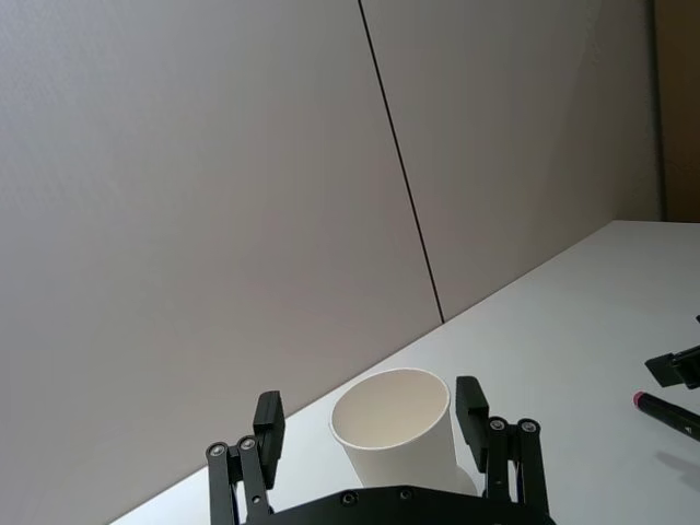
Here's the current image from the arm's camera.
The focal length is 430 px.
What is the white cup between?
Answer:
the black gripper fingers
how far away is the cup seen at 394,430 from the surface at 559,127
Measure in metres. No need to be exact.
Answer:
0.55 m.
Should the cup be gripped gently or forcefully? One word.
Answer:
gently
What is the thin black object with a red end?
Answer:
a marker pen
Is it the cup seen at 394,430 or the surface at 170,378 that's closer to the camera?
Answer:
The cup seen at 394,430.
